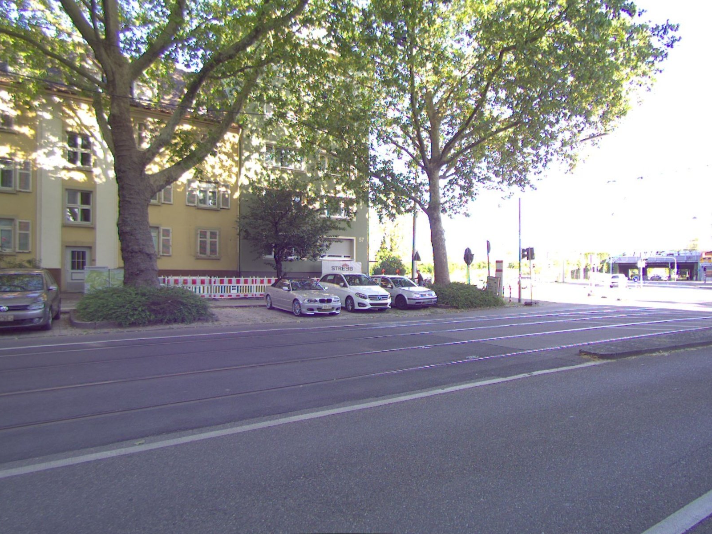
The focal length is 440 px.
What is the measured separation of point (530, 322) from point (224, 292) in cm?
1419

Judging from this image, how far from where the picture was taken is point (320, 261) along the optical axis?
29.7m

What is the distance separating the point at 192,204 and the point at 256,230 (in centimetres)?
405

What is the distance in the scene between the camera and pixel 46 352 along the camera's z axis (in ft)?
24.2

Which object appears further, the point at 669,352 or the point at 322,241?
the point at 322,241

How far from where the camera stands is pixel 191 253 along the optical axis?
26.3 m

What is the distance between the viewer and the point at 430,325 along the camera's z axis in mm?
11668

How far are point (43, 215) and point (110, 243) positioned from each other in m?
3.28

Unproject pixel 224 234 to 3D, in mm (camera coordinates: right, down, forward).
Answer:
(-8300, -1961, 27452)

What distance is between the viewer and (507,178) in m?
26.1

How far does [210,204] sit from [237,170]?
9.18 feet

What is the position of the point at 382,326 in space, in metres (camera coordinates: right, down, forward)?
(0.67, 1.48, 11.26)

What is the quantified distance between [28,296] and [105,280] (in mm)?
4717

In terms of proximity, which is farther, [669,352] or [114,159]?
[114,159]

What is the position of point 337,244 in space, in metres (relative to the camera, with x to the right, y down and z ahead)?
(-1.40, -1.58, 31.91)

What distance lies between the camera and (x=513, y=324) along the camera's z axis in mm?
11997

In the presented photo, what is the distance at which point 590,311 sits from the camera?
1620cm

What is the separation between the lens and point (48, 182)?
22170 millimetres

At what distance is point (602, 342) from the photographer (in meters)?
8.25

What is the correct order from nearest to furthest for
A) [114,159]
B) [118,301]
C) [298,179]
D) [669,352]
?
[669,352] → [118,301] → [114,159] → [298,179]

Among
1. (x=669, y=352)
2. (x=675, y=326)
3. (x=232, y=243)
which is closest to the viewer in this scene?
(x=669, y=352)

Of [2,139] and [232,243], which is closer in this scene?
[2,139]

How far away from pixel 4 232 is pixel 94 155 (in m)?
5.68
